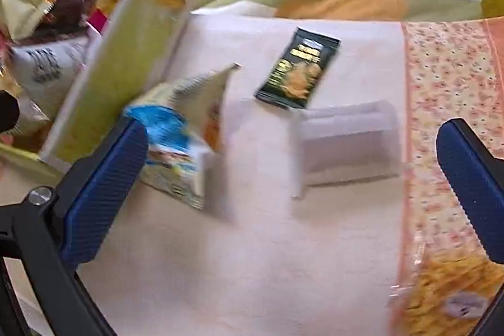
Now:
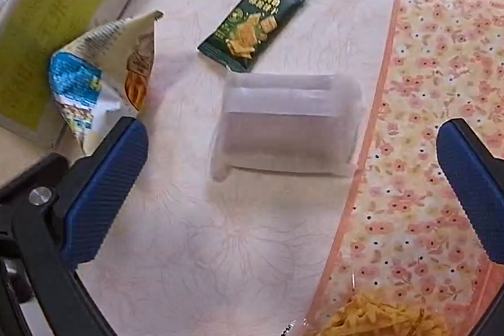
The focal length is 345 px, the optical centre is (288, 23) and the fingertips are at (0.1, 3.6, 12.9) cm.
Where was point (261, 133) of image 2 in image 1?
[333, 152]
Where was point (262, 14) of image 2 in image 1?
[306, 63]
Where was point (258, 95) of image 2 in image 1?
[326, 123]
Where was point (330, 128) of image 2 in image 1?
[386, 139]
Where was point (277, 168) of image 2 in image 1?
[350, 177]
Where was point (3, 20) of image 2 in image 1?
[86, 77]
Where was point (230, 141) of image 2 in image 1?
[308, 164]
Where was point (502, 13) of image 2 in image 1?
[483, 42]
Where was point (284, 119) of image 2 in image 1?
[350, 138]
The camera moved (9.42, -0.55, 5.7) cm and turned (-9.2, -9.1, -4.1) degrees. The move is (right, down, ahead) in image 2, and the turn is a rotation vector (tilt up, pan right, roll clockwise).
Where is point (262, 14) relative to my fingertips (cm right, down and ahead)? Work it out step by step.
Match in image 1: (306, 63)
Lens distortion: small
Corrected for the turn = (306, 63) rotated by (9.2, 9.1, 4.1) degrees = (361, 11)
Shift in x = 361 - 262 = 99 px
Pixels from centre = 361 - 288 = 73 px
Depth = (focal length * move right - pixels from centre * move ahead) / shift = (345 * 9.42 - 73 * 5.7) / 99 = (3249.9 - 416.1) / 99 = 2833.8 / 99 = 28.6 cm
Right of the camera = (x - centre x) * depth / focal length = (262 - 288) * 28.6 / 345 = -2.2 cm
Down from the camera = (y - centre y) * depth / focal length = (14 - 23) * 28.6 / 345 = -0.7 cm
Offset = (right, down, depth) - fingertips = (-2.2, -0.7, 28.6) - (0.1, 3.6, 12.9) = (-2.3, -4.3, 15.7) cm
Between the fingers? no
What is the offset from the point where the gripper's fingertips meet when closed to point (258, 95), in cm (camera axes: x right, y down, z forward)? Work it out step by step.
Match in image 1: (326, 123)
Lens distortion: small
Corrected for the turn = (326, 123) rotated by (9.2, 9.1, 4.1) degrees = (375, 71)
Shift in x = 375 - 258 = 117 px
Pixels from centre = 375 - 288 = 87 px
Depth = (focal length * move right - pixels from centre * move ahead) / shift = (345 * 9.42 - 87 * 5.7) / 117 = (3249.9 - 495.9) / 117 = 2754 / 117 = 23.5 cm
Right of the camera = (x - centre x) * depth / focal length = (258 - 288) * 23.5 / 345 = -2.0 cm
Down from the camera = (y - centre y) * depth / focal length = (95 - 23) * 23.5 / 345 = 4.9 cm
Offset = (right, down, depth) - fingertips = (-2.0, 4.9, 23.5) - (0.1, 3.6, 12.9) = (-2.1, 1.3, 10.6) cm
Between the fingers? no
